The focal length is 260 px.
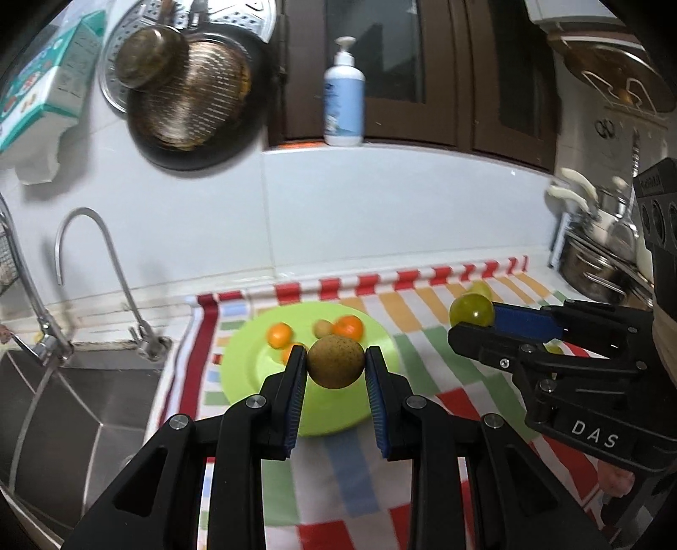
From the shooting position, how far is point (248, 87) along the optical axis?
236 millimetres

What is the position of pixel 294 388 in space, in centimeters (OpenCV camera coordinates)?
(-1.6, 3.9, 9.4)

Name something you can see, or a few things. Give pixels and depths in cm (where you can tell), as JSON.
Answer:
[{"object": "brown speckled round fruit", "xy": [335, 361], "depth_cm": 11.1}, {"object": "green plate", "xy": [254, 368], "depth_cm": 30.6}, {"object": "sink", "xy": [76, 406]}, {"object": "tomato", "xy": [470, 311], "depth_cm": 13.1}]

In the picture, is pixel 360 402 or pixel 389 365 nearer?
pixel 360 402

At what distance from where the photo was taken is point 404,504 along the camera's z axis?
0.545ft

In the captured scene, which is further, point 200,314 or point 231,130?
point 200,314

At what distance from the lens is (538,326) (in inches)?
4.58

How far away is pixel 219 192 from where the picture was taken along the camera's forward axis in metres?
0.34

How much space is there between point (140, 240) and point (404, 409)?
0.45 metres

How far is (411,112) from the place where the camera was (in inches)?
15.30

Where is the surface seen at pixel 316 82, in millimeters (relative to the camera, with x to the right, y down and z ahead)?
(-32, -341, 333)

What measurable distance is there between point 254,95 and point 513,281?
604 mm

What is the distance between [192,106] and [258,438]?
0.35 meters

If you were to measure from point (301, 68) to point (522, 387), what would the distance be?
1.590 ft

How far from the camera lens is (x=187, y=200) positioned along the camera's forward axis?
13.08 inches

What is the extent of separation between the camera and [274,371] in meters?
0.30

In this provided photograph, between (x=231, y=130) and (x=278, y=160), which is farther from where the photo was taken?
(x=278, y=160)

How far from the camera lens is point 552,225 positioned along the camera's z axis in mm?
512
